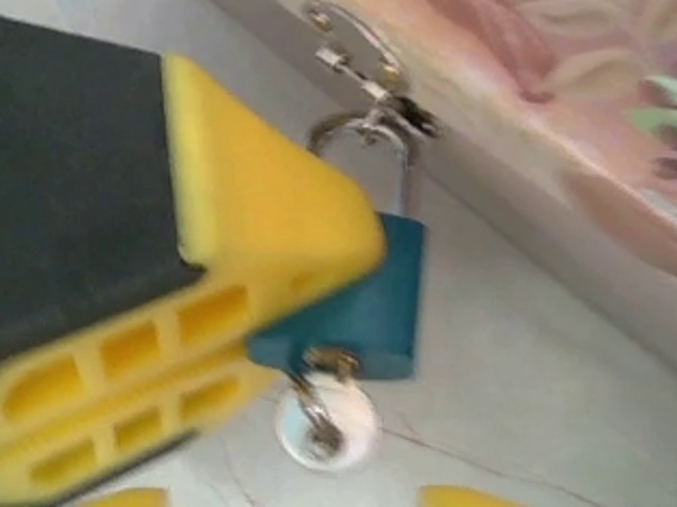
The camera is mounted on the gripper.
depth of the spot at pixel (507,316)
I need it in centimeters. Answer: 18.6 cm.
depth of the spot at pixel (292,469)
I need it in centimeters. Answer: 19.0 cm.
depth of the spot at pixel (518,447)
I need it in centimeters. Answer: 17.7 cm.
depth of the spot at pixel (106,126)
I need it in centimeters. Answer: 10.6 cm.
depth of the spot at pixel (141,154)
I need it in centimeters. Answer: 10.5 cm.
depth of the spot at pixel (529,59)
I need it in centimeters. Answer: 10.9 cm.
